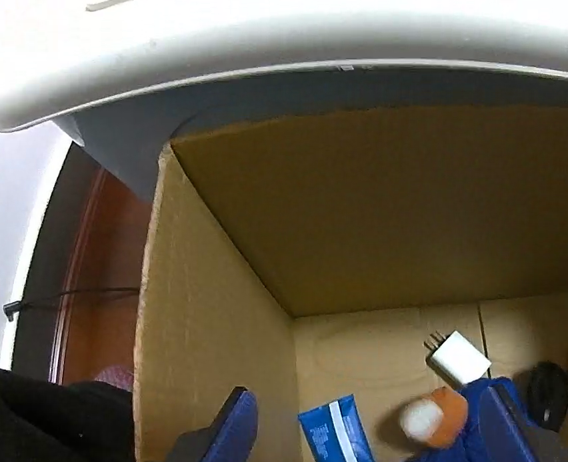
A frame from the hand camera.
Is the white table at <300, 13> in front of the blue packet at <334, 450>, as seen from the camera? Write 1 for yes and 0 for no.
1
